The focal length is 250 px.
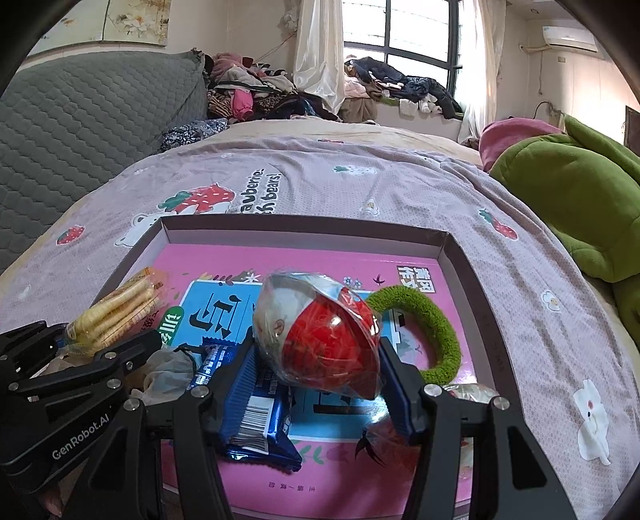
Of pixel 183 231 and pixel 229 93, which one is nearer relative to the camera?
pixel 183 231

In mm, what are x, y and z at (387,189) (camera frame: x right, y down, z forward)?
(104, -135, 341)

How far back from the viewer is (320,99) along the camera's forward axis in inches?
62.21

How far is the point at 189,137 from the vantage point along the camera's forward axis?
0.796m

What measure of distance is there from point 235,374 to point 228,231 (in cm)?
17.3

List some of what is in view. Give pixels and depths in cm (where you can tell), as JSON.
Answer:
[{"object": "green blanket", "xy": [567, 199]}, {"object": "blue wrapper", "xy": [256, 416], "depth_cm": 9.8}, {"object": "pink book", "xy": [348, 263], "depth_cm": 21.5}, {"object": "toy egg", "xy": [320, 336], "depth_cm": 9.0}, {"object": "shallow box", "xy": [303, 223], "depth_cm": 22.2}, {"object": "bed", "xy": [400, 187], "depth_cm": 35.0}]

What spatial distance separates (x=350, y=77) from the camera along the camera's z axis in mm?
1785

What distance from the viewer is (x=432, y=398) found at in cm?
6.8

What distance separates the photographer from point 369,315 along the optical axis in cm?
10.1

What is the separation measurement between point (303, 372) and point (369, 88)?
2624 millimetres

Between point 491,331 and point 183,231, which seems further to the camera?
point 183,231

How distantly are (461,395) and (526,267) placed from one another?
0.827 ft

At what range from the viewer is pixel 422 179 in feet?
1.275

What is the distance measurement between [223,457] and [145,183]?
1.642 ft

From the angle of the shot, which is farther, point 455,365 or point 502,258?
point 502,258

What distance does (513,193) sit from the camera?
39.9cm

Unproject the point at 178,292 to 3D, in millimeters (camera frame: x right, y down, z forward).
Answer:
(-119, 11, 186)

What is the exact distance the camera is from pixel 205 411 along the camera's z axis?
0.067 meters
